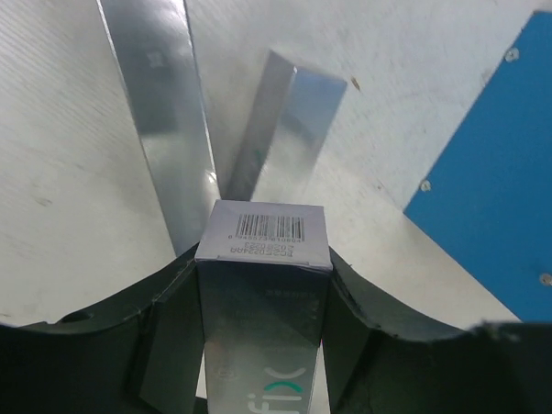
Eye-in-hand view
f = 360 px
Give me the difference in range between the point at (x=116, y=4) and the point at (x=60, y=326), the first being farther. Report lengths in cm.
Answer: 9.3
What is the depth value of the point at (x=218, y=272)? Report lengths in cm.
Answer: 11.4
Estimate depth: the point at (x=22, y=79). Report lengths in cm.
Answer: 19.5
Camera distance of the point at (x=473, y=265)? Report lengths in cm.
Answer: 29.2
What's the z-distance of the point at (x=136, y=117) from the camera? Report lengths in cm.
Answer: 18.5
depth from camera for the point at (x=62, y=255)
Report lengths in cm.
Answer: 26.1
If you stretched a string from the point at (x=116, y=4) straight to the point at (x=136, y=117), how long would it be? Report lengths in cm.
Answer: 5.1
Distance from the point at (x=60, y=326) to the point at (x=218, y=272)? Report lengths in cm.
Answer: 5.4
